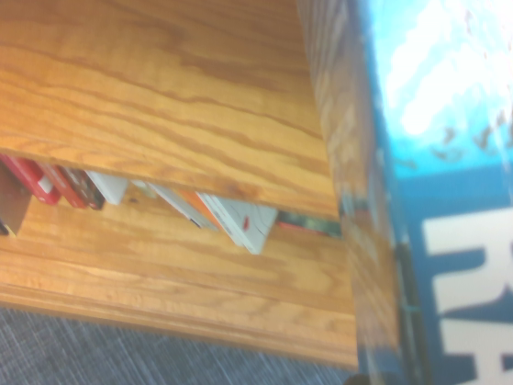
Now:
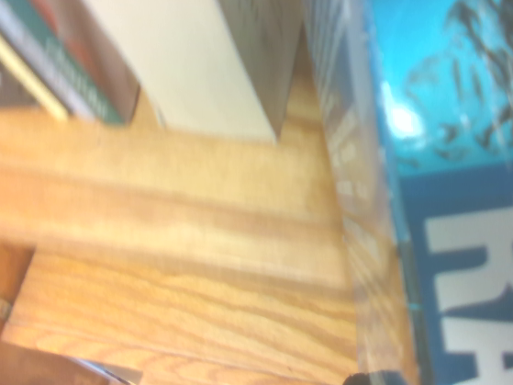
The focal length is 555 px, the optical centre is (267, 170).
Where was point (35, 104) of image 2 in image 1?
out of view
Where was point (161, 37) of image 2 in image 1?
out of view
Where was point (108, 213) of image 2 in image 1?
out of view
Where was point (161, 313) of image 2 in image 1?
[37, 114]
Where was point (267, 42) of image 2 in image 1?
out of view
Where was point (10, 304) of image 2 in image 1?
out of view
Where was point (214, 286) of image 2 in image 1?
[85, 97]
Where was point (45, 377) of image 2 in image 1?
out of view
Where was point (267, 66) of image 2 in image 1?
out of view
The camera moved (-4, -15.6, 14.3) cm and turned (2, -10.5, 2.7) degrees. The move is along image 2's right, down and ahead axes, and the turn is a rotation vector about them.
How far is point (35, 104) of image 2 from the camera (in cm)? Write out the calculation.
Match in image 1: out of view, so can't triangulate
Estimated depth: about 19.3 cm
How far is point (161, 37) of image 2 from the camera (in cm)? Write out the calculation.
Match in image 1: out of view, so can't triangulate
Estimated depth: about 15.3 cm
